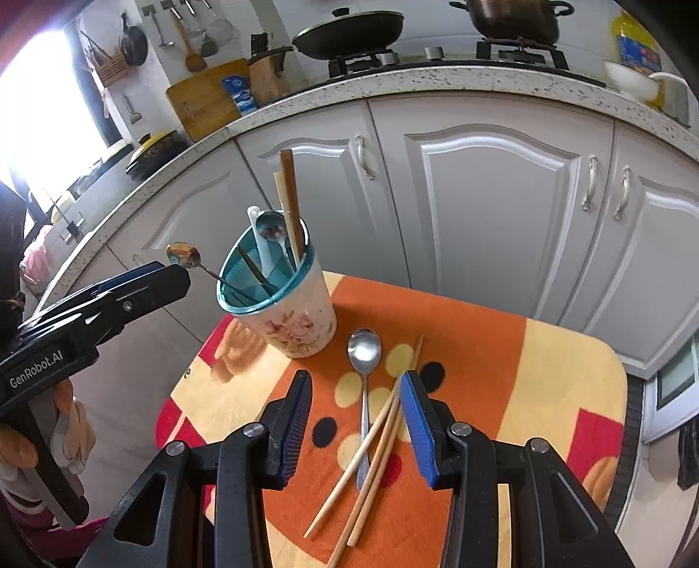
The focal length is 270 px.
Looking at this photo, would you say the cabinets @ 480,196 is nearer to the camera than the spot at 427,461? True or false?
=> False.
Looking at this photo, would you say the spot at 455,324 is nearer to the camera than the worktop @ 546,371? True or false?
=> False.
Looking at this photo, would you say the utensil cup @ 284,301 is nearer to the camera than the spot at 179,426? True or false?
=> True.
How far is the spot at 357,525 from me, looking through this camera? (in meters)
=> About 0.190 m.
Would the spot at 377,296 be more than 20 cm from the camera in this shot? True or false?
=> True.
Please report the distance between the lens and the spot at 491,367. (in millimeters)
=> About 255 mm.
